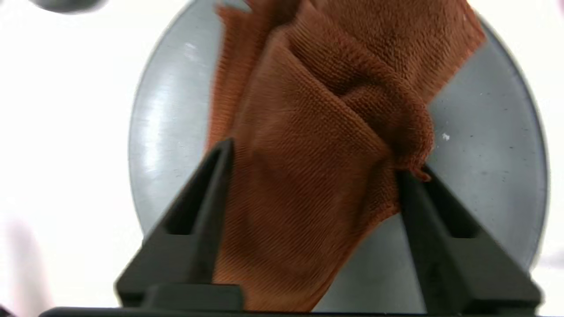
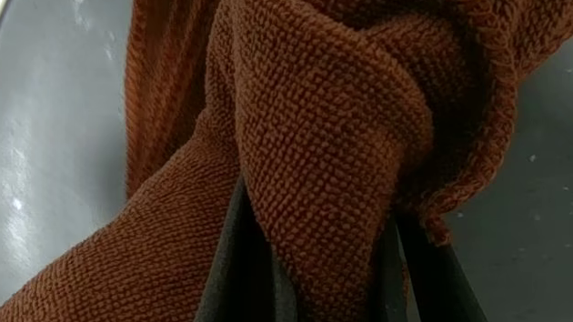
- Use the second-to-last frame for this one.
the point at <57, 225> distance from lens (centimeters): 26.5
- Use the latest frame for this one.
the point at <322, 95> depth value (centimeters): 9.8
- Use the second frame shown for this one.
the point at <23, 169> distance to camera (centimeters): 20.7
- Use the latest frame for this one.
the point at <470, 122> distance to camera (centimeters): 11.0
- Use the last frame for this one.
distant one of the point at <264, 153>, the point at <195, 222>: point at <195, 222>
